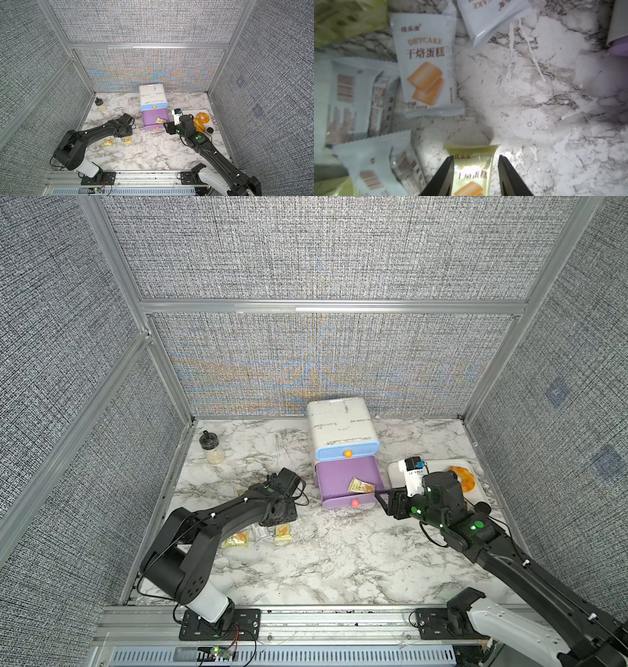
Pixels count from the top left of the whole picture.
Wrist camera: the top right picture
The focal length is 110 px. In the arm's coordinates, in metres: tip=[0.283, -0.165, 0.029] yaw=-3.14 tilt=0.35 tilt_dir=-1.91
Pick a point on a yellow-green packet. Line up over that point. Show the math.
Yellow-green packet: at (472, 173)
Spot straight below the gripper: (473, 156)
Offset right in the image ≈ -0.002 m
Offset up in the image ≈ -0.016 m
Image right, in the arm's axes = (cos(yaw), sin(yaw)) = (cos(-3.14), sin(-3.14)) = (-1.000, -0.002)
Image up, in the arm's axes = (-sin(yaw), cos(yaw)) = (0.002, -1.000)
Move = offset right * image right + offset up * image up = -0.002 * (-1.000, -0.002) + (-0.016) * (0.002, -1.000) = (0.002, 0.016) m
Goal = tip + move = (0.283, -0.165) + (0.002, 0.016) = (0.285, -0.149) m
Distance to move = sqrt(0.002^2 + 0.016^2) = 0.016 m
Lined up before moving (within 0.02 m)? 0.016 < 0.02, so yes
